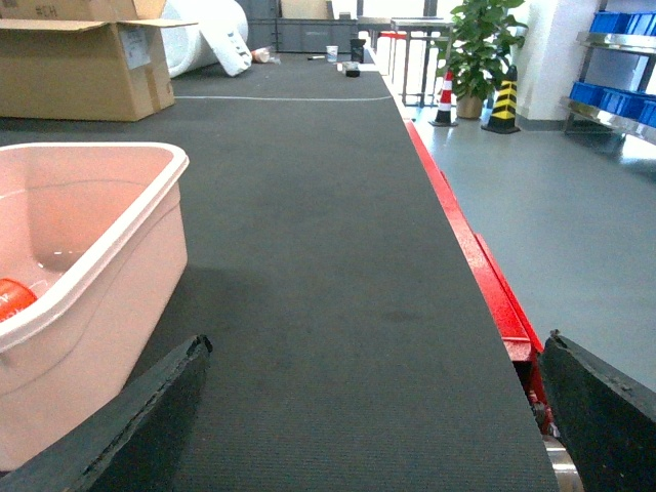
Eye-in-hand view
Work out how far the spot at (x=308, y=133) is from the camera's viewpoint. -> Approx. 1.063 metres
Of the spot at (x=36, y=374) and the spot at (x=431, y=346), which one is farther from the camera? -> The spot at (x=431, y=346)
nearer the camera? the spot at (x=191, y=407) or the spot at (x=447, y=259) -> The spot at (x=191, y=407)
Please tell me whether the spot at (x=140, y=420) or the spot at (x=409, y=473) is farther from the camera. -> The spot at (x=409, y=473)
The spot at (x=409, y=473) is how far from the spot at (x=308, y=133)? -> Approx. 0.910 metres
